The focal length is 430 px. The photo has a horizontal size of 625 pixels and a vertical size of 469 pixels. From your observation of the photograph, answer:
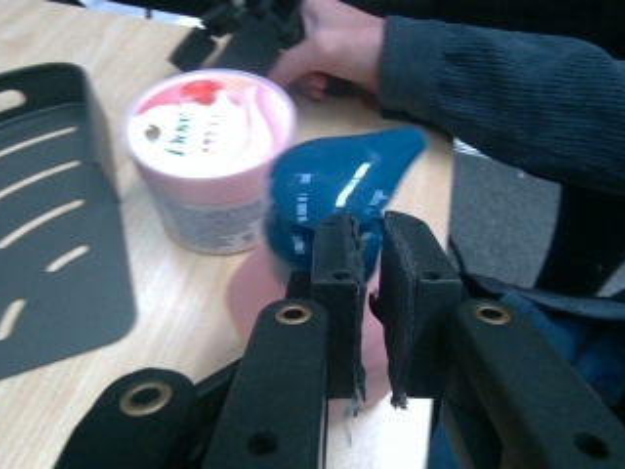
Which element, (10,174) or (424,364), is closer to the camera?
(424,364)

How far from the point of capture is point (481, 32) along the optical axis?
296 mm

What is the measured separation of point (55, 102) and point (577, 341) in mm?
424

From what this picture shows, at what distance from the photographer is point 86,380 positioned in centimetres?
22.4

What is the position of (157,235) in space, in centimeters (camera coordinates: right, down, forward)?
(-10.1, 0.1, 28.1)

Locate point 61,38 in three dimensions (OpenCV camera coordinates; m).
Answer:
(-0.242, -0.190, 0.417)

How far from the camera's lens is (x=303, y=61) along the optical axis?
0.308 m

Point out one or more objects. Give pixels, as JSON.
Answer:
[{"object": "blue cap", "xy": [344, 180]}]

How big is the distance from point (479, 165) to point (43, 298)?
1.087m

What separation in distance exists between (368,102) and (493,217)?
761 millimetres

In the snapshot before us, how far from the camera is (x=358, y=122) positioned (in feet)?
1.164

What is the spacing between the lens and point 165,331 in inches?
9.51

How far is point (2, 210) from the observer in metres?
0.289

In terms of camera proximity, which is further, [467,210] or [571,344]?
[467,210]

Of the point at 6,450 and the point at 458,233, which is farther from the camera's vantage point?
the point at 458,233

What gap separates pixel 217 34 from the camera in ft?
1.118

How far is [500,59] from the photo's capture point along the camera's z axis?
0.931 feet

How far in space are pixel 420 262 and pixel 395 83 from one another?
261 mm
